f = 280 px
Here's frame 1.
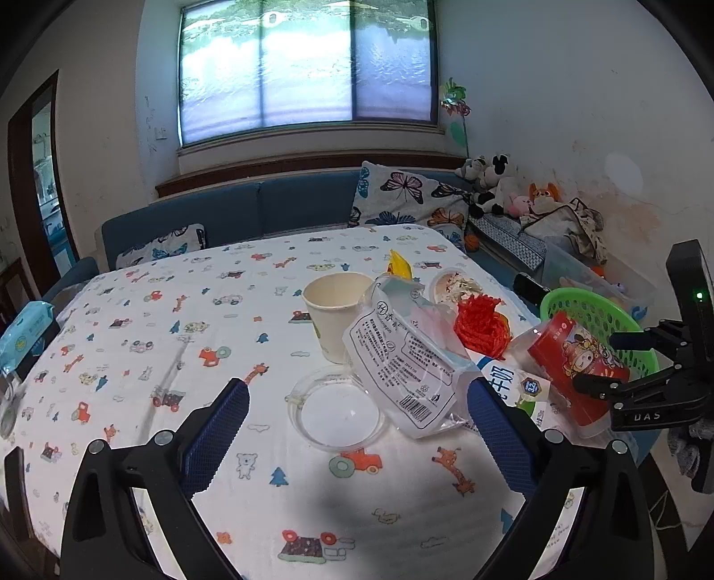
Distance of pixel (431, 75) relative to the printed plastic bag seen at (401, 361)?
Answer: roughly 239.4 centimeters
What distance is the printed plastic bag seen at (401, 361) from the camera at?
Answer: roughly 20.0 centimeters
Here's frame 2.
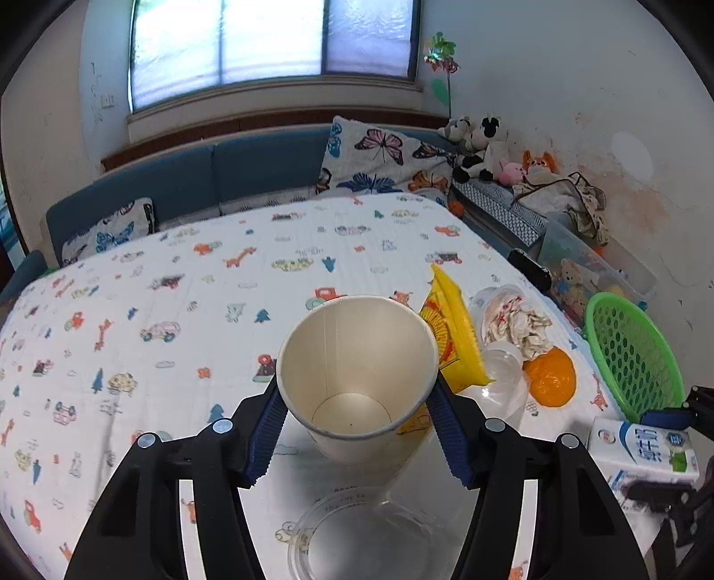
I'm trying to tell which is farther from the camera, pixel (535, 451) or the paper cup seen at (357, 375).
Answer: the paper cup seen at (357, 375)
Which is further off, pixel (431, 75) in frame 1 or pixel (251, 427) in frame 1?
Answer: pixel (431, 75) in frame 1
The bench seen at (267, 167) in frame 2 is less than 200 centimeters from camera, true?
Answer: yep
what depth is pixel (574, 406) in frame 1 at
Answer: roughly 18.3 centimeters
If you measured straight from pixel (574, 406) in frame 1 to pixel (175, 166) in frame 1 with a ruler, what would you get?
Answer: roughly 230.6 centimeters
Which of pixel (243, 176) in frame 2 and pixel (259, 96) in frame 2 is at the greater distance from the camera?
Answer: pixel (259, 96) in frame 2
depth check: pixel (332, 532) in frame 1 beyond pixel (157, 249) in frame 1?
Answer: nope
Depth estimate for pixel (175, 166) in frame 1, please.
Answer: roughly 150.8 centimeters
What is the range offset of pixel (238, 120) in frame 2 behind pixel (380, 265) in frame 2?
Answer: roughly 71.0 centimeters
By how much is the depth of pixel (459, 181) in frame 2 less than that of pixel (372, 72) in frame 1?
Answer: 38.4 centimeters
